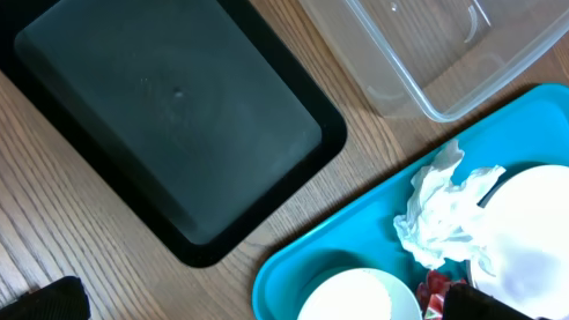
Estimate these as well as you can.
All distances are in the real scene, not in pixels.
**If I drew a straight line from the point at <169, 260> to the point at <140, 225>, how long would it be?**
42 mm

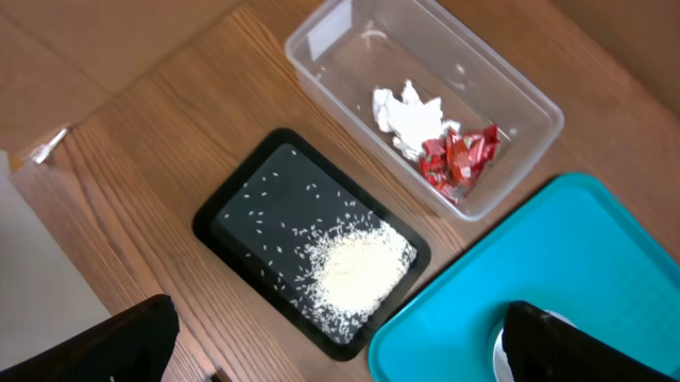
**If I drew a straight line from the point at <57, 176> to the point at <534, 133>, how long would it be?**
656 mm

